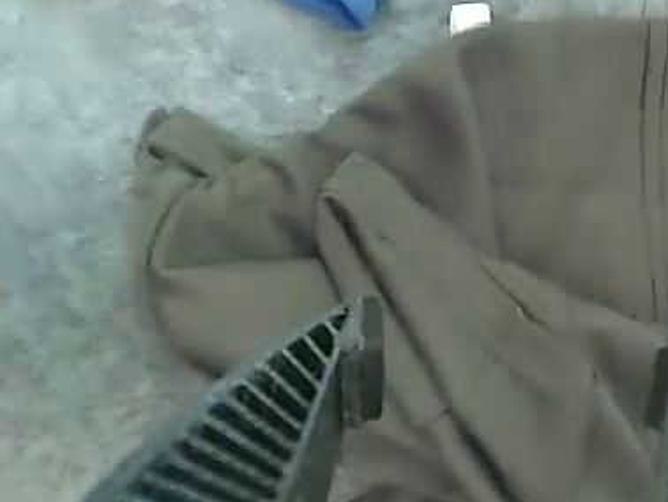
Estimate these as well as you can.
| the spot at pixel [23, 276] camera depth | 0.284 meters |
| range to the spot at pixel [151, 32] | 0.275 meters |
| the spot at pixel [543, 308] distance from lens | 0.247 meters |
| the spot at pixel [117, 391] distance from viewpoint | 0.290 meters |
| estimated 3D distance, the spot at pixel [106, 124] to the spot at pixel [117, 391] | 0.091 meters |
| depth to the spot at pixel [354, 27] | 0.269 meters |
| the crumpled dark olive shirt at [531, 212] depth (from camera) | 0.281 meters |
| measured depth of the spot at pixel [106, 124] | 0.279 meters |
